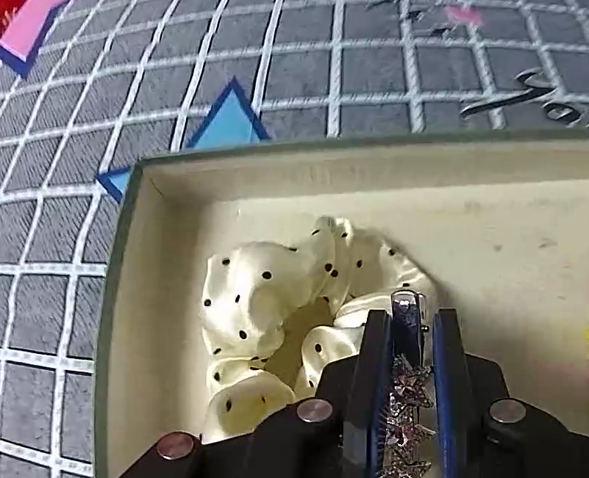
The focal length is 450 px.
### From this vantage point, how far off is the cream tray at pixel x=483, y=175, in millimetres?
170

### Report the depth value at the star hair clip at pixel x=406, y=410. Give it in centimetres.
11.5

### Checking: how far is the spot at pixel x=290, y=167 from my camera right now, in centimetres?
16.9

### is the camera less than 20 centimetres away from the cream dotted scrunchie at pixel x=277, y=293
Yes

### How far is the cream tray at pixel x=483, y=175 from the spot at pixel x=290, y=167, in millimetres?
78

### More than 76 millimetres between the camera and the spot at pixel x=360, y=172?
Yes

